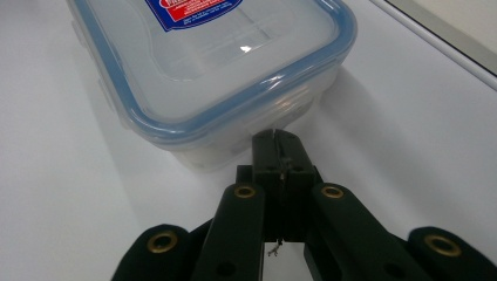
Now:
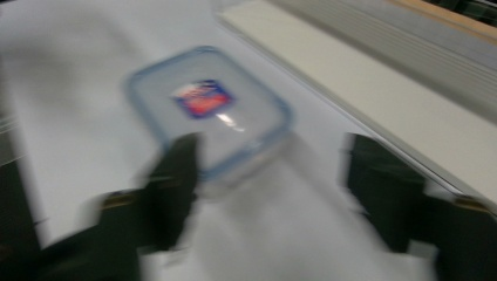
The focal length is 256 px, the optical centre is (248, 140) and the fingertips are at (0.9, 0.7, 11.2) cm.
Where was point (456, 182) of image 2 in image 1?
out of view
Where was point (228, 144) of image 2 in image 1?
[230, 76]
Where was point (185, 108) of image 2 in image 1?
[157, 7]
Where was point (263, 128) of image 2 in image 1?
[296, 47]
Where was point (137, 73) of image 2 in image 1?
out of view
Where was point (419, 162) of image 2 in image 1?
out of view
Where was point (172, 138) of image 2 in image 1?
[129, 63]
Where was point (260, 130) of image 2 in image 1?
[291, 51]
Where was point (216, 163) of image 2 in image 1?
[203, 109]
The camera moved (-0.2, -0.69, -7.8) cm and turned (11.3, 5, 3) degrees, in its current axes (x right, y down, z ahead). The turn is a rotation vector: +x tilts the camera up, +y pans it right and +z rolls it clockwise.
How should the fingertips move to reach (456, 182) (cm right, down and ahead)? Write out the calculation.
Match in image 1: out of view, so can't triangulate
Estimated depth: about 19.1 cm
Right of the camera: about 15.8 cm
Down from the camera: about 3.2 cm
From the fingertips = (right, down, depth) - fingertips = (15.8, 3.2, 19.1) - (0.9, 0.7, 11.2) = (14.9, 2.5, 7.9) cm
If I closed now, would that point be between the fingertips? no
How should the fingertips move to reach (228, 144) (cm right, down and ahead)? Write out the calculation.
Match in image 1: (230, 76)
Lens distortion: small
Corrected for the turn = (230, 76) rotated by (-11.3, -5, -3) degrees = (206, 129)
Shift in x = 206 - 228 = -22 px
Pixels from centre = 206 - 248 = -42 px
Depth = (focal length * move right - pixels from centre * move ahead) / shift = (256 * (-0.2) - (-42) * (-7.8)) / (-22) = (-51.2 - 327.6) / (-22) = -378.8 / (-22) = 17.2 cm
Right of the camera = (x - centre x) * depth / focal length = (228 - 248) * 17.2 / 256 = -1.3 cm
Down from the camera = (y - centre y) * depth / focal length = (144 - 140) * 17.2 / 256 = 0.3 cm
From the fingertips = (right, down, depth) - fingertips = (-1.3, 0.3, 17.2) - (0.9, 0.7, 11.2) = (-2.2, -0.4, 6.0) cm
If I closed now, would that point be between the fingertips? no
